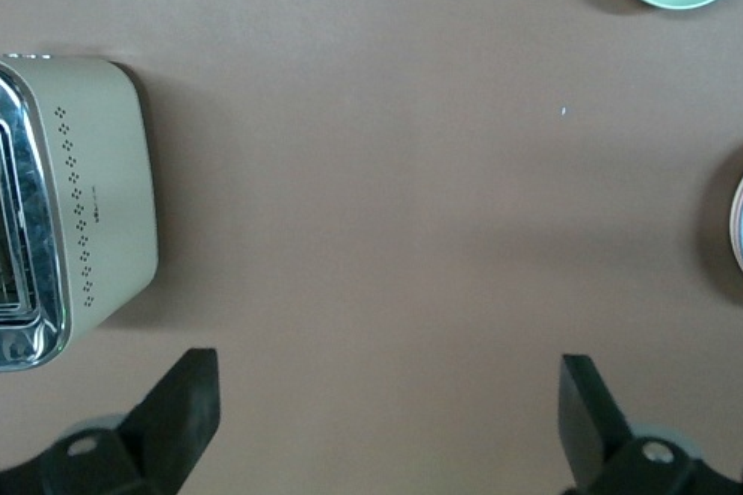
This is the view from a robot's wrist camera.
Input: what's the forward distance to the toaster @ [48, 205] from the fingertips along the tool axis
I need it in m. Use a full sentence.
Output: The axial distance from the jaws to the toaster @ [48, 205] is 0.275 m.
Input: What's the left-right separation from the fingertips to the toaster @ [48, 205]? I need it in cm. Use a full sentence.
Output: To line the gripper up with the toaster @ [48, 205], it needs to move 27.8 cm to the left.
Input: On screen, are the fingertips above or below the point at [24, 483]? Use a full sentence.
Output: The fingertips appear above the point at [24, 483] in the frame.
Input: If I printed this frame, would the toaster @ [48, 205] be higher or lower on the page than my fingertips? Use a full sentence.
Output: In the frame, the toaster @ [48, 205] appears higher than the fingertips.
